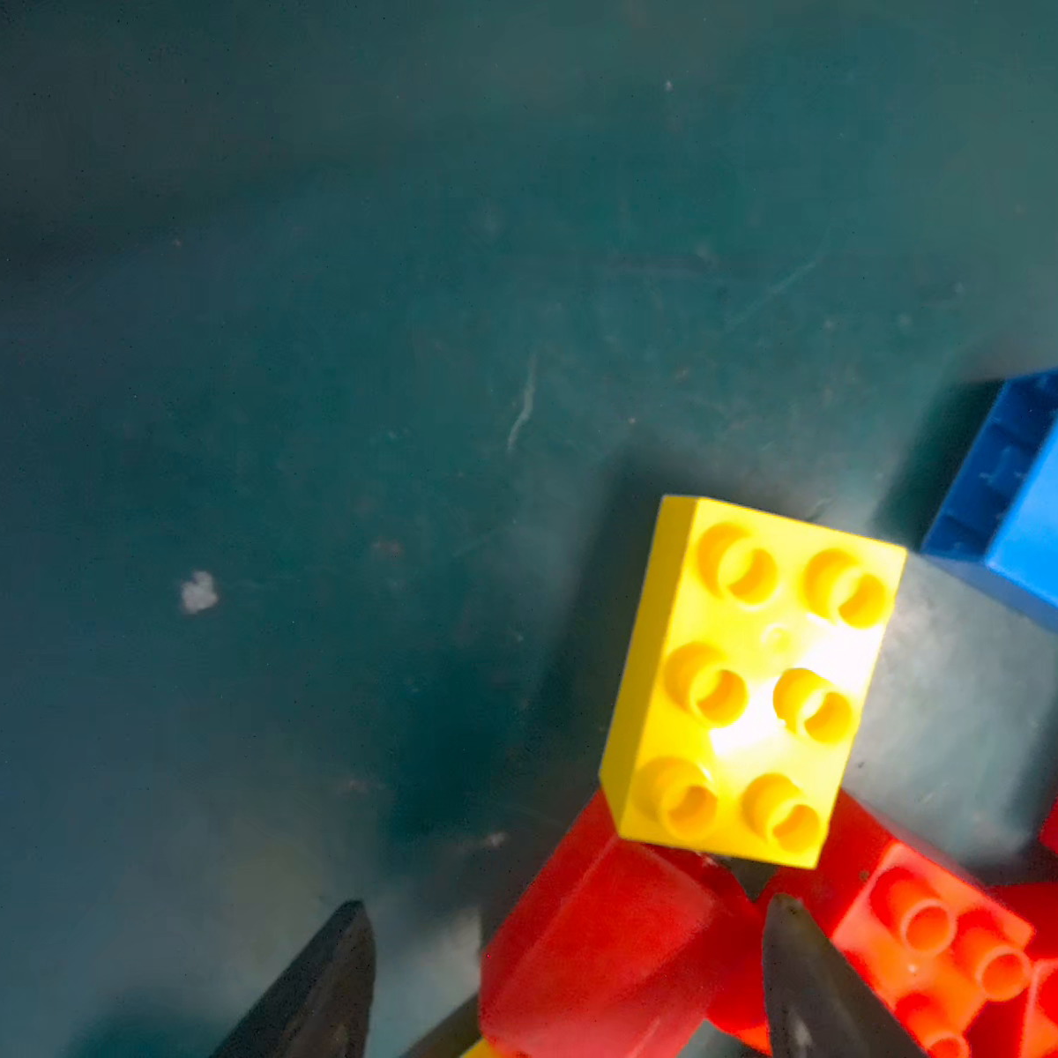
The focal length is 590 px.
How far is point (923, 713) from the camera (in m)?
0.111
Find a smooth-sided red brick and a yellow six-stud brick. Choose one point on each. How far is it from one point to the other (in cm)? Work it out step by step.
Smooth-sided red brick: pixel (599, 943), depth ≈ 9.1 cm
Yellow six-stud brick: pixel (751, 681), depth ≈ 8.4 cm
Offset in the image plane ≈ 4.4 cm
Depth offset = 9.1 - 8.4 = 0.7 cm
Distance = sqrt(offset in the image plane^2 + depth offset^2) = sqrt(4.4^2 + 0.7^2) = 4.5 cm
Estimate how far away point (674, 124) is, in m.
0.091
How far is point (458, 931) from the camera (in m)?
0.109
